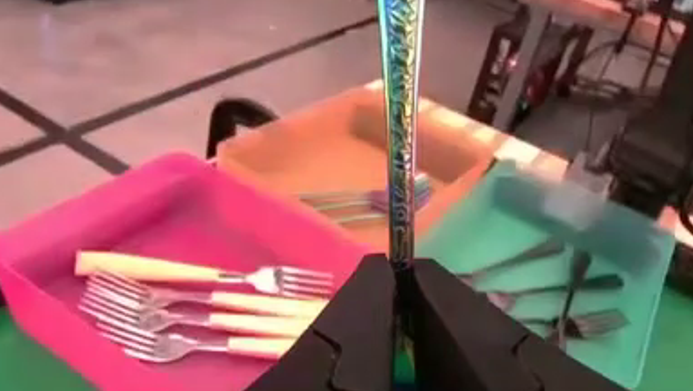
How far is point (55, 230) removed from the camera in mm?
435

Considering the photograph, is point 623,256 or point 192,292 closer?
point 192,292

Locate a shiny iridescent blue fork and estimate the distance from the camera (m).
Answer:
(400, 51), 0.097 m

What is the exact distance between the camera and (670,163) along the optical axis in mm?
550

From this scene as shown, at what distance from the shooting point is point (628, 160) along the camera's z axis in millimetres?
581

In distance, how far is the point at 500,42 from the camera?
2.61 m

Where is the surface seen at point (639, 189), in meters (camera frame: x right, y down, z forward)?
(0.303, -0.007, 0.603)

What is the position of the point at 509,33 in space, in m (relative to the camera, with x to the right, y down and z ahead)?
(0.720, -0.717, 2.574)

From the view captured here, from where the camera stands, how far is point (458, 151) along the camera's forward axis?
685mm

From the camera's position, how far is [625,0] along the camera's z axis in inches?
70.84

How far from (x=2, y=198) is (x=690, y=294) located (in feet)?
6.06

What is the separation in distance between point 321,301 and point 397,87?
15.56 inches

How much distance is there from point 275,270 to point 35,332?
0.596 feet

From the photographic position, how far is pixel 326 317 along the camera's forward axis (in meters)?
0.08

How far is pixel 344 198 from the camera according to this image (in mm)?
615

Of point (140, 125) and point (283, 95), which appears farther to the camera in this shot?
point (283, 95)

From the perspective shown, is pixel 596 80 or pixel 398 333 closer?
pixel 398 333

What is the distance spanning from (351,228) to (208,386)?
0.741ft
